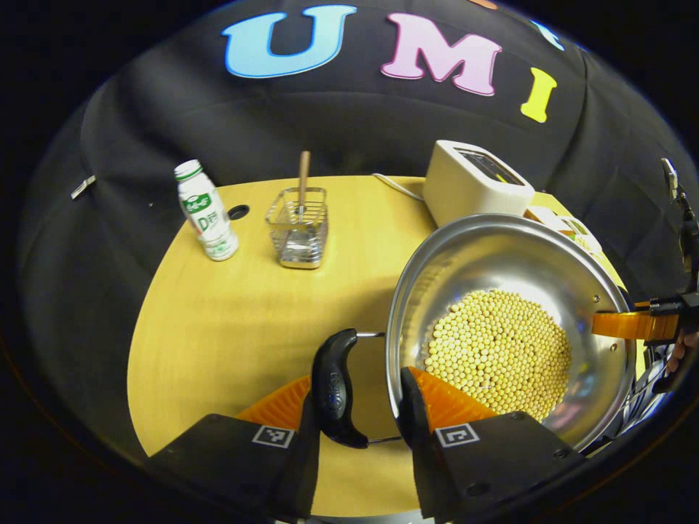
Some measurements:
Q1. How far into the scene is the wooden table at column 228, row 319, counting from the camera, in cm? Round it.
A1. 30 cm.

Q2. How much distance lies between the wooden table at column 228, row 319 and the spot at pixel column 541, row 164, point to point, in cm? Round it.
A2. 114 cm.

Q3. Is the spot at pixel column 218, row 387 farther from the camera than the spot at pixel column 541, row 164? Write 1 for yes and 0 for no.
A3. 0

